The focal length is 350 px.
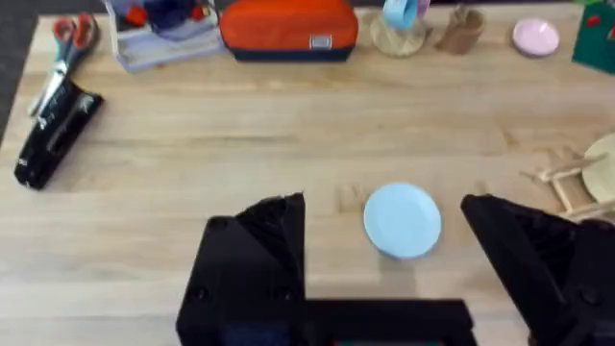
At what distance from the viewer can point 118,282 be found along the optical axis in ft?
1.656

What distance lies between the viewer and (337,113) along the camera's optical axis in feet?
1.953

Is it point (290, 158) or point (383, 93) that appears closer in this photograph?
point (290, 158)

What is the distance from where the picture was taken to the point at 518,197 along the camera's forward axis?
0.542m

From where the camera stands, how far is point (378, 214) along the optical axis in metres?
0.530

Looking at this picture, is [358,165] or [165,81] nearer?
[358,165]

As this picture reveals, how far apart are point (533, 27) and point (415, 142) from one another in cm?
32.9

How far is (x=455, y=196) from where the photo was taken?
54.3 cm

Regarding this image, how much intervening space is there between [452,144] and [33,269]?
66.9cm

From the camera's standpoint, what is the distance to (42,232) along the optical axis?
0.531 m

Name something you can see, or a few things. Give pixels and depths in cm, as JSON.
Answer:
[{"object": "blue plate", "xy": [403, 220], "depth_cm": 52.7}, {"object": "black stapler", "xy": [57, 136], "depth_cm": 55.7}]

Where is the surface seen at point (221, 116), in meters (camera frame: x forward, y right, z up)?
(0.595, -0.142, 0.102)

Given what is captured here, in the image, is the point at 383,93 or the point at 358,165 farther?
the point at 383,93

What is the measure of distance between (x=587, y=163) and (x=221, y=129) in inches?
22.37

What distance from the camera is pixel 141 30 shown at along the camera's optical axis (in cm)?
61.1

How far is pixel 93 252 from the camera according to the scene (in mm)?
520

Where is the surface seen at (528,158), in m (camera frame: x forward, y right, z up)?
(0.564, 0.361, 0.030)

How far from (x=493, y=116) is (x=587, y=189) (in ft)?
0.583
